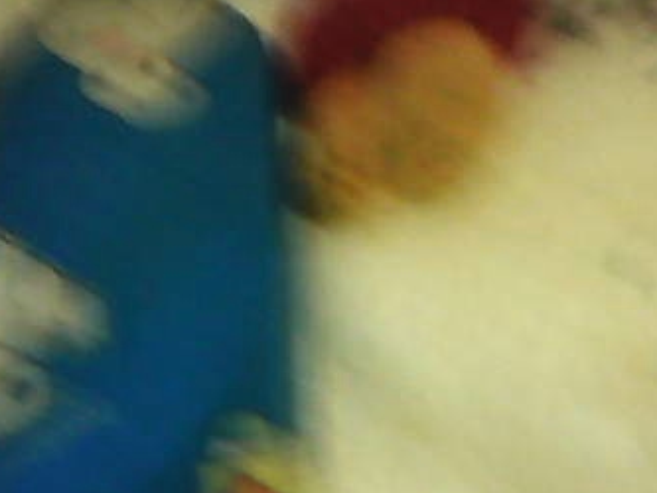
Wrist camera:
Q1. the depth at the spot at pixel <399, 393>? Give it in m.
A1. 0.201 metres.

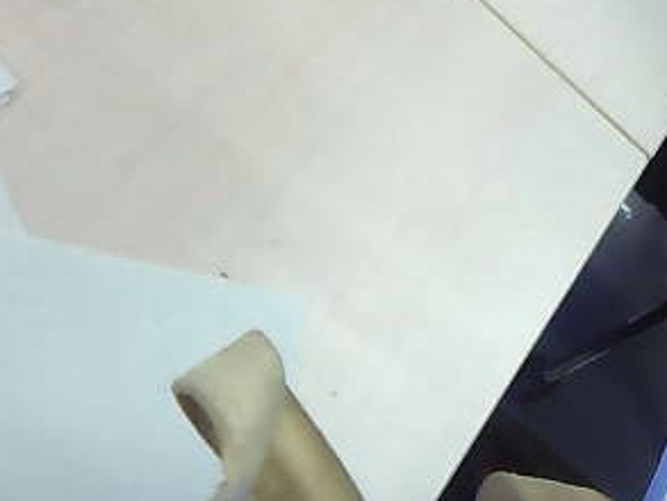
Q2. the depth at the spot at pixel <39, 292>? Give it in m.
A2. 0.432 metres.

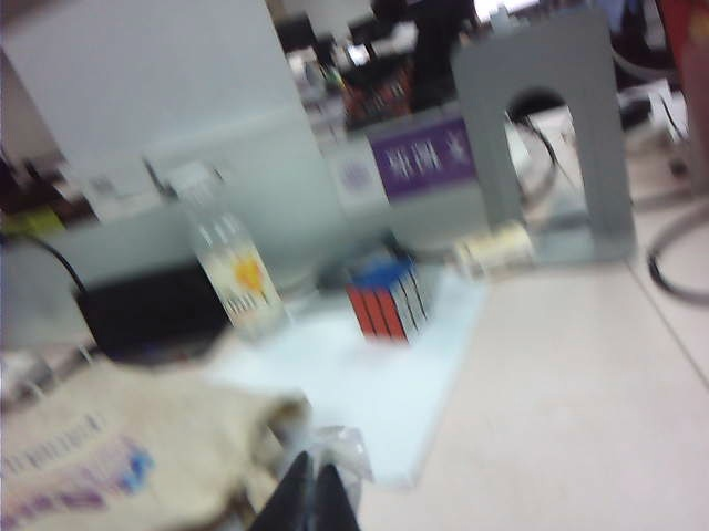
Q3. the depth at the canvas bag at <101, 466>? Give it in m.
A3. 0.452 metres.

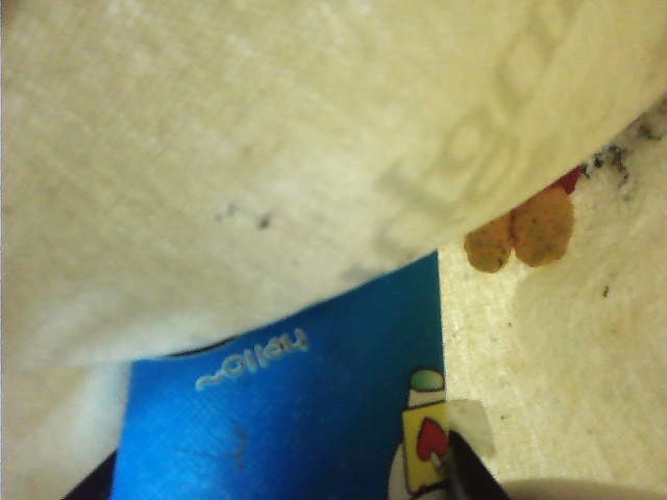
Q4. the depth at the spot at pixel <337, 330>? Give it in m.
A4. 0.125 metres.

